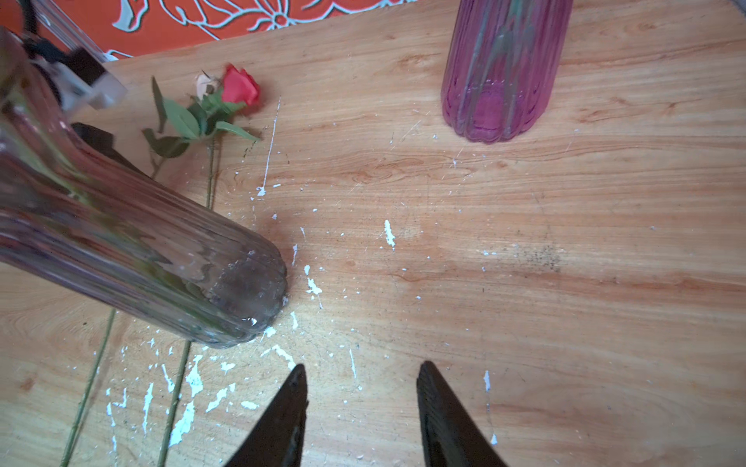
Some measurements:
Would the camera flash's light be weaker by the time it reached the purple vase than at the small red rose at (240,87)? No
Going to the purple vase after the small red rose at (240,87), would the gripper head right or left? Right
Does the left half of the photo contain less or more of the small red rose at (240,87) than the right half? More
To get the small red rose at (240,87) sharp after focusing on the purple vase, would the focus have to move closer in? No
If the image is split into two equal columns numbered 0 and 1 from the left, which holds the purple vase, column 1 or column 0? Column 1
